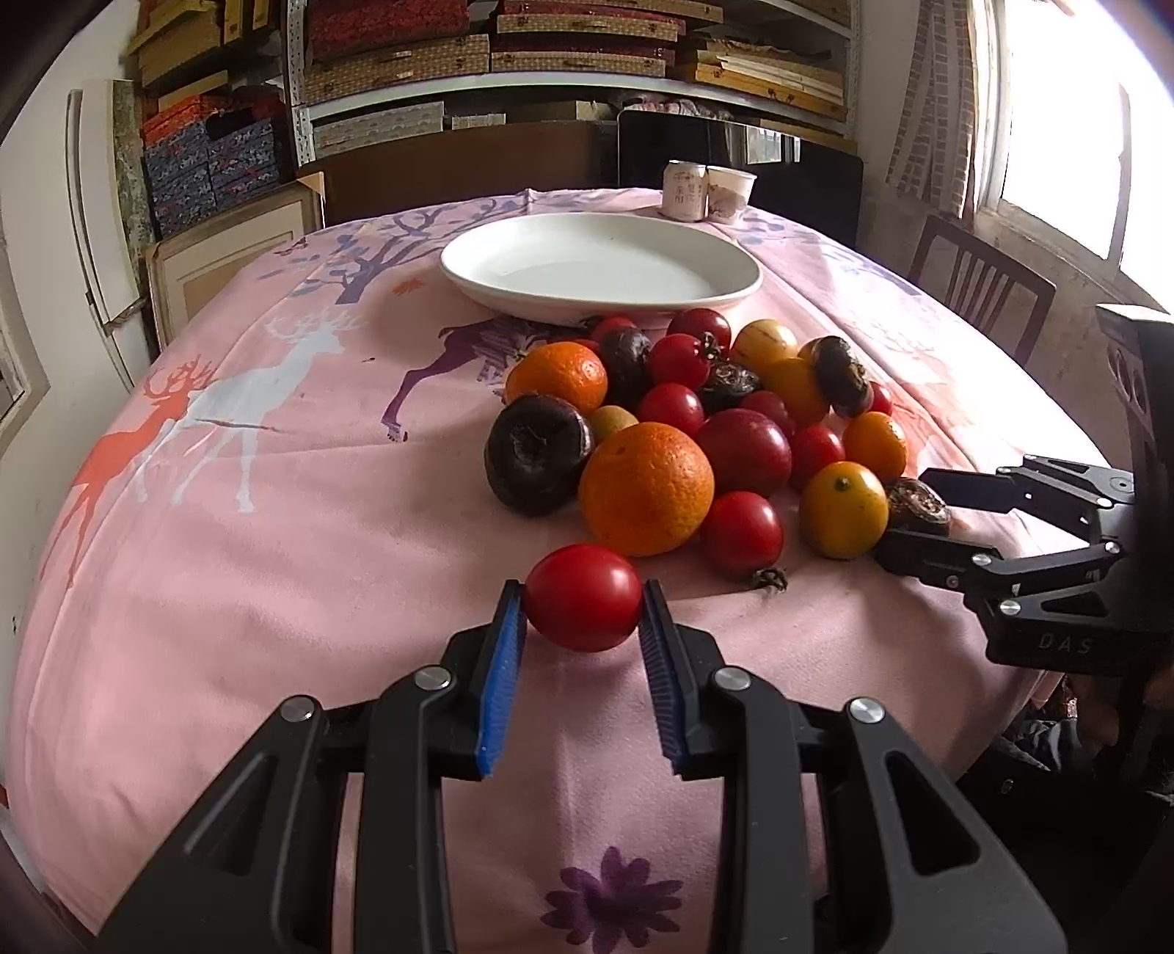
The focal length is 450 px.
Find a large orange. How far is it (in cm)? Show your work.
Location: (646, 488)
Edges: (588, 461), (703, 518)
Span in pixels = √((703 - 588)² + (518 - 461)²) = 128 px
Physical span ≈ 4.2 cm
Distance from the camera = focal length × physical span / span in pixels = 450 × 4.2 / 128 = 14.8 cm
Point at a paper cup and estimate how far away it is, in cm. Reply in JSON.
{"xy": [731, 187], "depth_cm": 51.7}
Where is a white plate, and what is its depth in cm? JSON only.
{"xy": [569, 266], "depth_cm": 36.6}
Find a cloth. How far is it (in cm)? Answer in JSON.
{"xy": [287, 518], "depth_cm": 16.8}
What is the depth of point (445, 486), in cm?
18.6
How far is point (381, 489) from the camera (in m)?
0.184
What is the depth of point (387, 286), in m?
0.359
